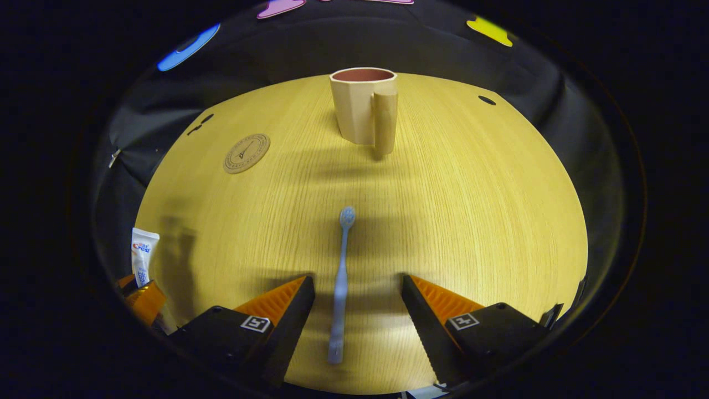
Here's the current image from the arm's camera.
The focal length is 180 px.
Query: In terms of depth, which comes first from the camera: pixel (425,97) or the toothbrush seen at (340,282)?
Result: The toothbrush seen at (340,282)
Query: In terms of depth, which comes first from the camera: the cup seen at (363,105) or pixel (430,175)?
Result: The cup seen at (363,105)
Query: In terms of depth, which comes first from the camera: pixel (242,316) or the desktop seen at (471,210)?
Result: Pixel (242,316)
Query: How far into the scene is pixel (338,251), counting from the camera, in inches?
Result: Around 6.4 in
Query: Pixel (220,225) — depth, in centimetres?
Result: Around 18.1 cm
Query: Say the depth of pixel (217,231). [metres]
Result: Around 0.177 m
